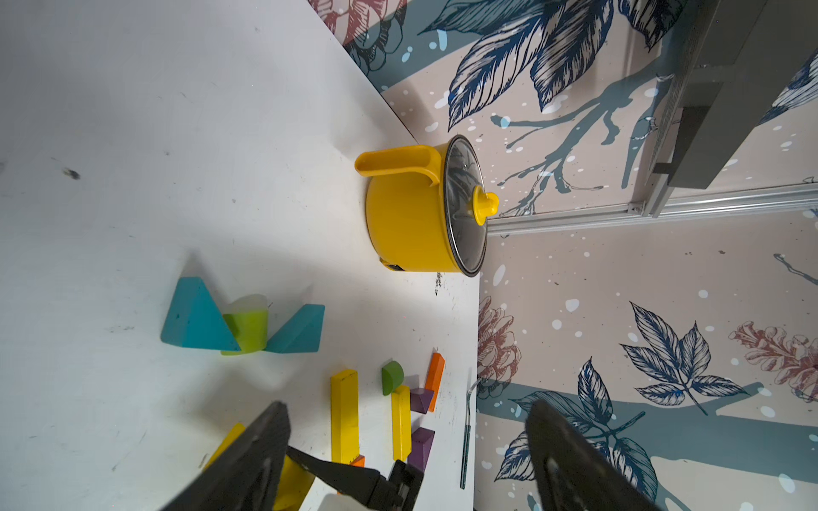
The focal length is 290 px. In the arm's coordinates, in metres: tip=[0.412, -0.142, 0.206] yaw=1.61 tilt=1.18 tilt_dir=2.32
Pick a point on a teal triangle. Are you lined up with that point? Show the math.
Teal triangle: at (194, 327)
Going straight down, the gripper lands at: (148, 361)
Error right in the image ≈ 0.010 m
Error up in the image ≈ 0.021 m
Image right, in the arm's axes = (cos(yaw), sin(yaw)) = (cos(1.61), sin(1.61)) = (-0.039, 0.999)
Image up, in the arm's axes = (-sin(yaw), cos(yaw)) = (-0.999, -0.039)
Move = error right × image right + error up × image up = 0.010 × (-0.039, 0.999) + 0.021 × (-0.999, -0.039) = (-0.021, 0.009) m
New position = tip + move = (0.412, -0.142) + (-0.021, 0.009) = (0.391, -0.133) m
Distance to move = √((-0.021)² + 0.009²) = 0.023 m
Lined up (within 0.02 m)? 0.023 ≥ 0.02, so no
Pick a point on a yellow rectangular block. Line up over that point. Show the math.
Yellow rectangular block: at (401, 414)
Going straight down, the gripper lands at: (148, 361)
Error right in the image ≈ 0.296 m
Error up in the image ≈ -0.111 m
Image right, in the arm's axes = (cos(yaw), sin(yaw)) = (cos(1.61), sin(1.61)) = (-0.039, 0.999)
Image up, in the arm's axes = (-sin(yaw), cos(yaw)) = (-0.999, -0.039)
Move = error right × image right + error up × image up = 0.296 × (-0.039, 0.999) + (-0.111) × (-0.999, -0.039) = (0.099, 0.300) m
New position = tip + move = (0.412, -0.142) + (0.099, 0.300) = (0.511, 0.158) m
Distance to move = √(0.099² + 0.300²) = 0.316 m
Lined up already (within 0.02 m)? 0.316 ≥ 0.02, so no
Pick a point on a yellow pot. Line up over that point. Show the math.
Yellow pot: at (430, 206)
Going straight down, the gripper lands at: (148, 361)
Error right in the image ≈ 0.194 m
Error up in the image ≈ 0.135 m
Image right, in the arm's axes = (cos(yaw), sin(yaw)) = (cos(1.61), sin(1.61)) = (-0.039, 0.999)
Image up, in the arm's axes = (-sin(yaw), cos(yaw)) = (-0.999, -0.039)
Move = error right × image right + error up × image up = 0.194 × (-0.039, 0.999) + 0.135 × (-0.999, -0.039) = (-0.142, 0.189) m
New position = tip + move = (0.412, -0.142) + (-0.142, 0.189) = (0.270, 0.047) m
Distance to move = √((-0.142)² + 0.189²) = 0.236 m
Lined up already (within 0.02 m)? 0.236 ≥ 0.02, so no
